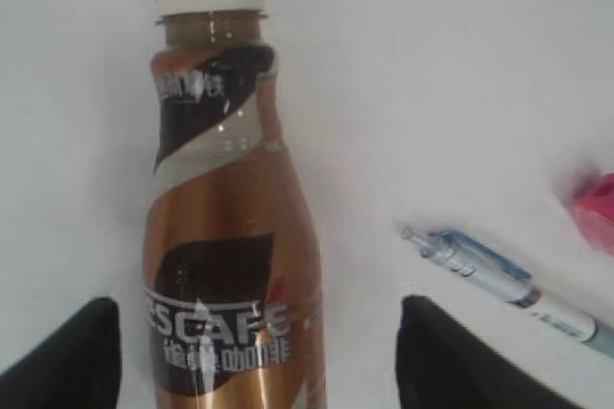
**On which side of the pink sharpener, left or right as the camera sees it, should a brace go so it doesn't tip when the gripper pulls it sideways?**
Left

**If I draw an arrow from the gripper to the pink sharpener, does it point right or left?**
Right

